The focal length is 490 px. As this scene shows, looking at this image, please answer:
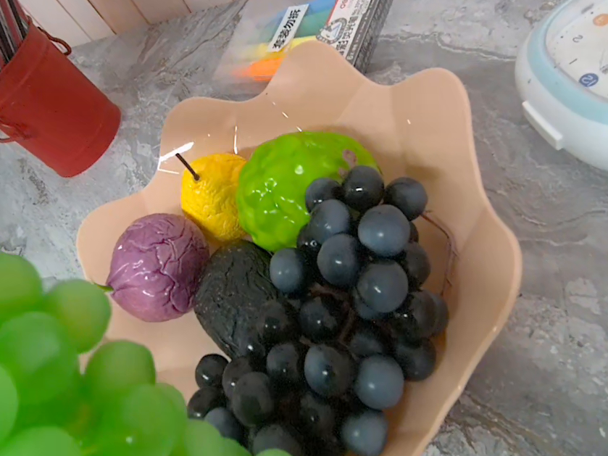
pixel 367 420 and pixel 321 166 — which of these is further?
pixel 321 166

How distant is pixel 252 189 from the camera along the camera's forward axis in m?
0.239

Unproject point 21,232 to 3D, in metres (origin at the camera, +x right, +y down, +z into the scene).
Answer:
(-0.287, 0.004, 0.472)

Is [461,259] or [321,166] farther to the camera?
[321,166]

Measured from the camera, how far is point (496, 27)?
32.3 cm

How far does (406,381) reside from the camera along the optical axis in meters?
0.201

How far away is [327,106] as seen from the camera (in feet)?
0.959

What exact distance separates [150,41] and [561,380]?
50.3 cm

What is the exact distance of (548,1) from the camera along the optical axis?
12.40 inches

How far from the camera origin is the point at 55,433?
0.309 ft

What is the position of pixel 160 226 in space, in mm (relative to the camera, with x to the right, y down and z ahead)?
(-81, -1, 264)

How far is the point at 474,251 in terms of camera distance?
0.663 ft

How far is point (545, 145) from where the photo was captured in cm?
27.1

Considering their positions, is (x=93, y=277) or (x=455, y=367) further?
(x=93, y=277)

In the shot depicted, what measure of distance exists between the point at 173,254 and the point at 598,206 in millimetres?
213

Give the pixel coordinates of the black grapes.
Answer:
[350, 312]

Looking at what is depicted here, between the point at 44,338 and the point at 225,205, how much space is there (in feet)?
0.573

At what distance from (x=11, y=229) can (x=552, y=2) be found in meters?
0.507

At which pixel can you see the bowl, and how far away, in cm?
[358, 86], 27.8 cm
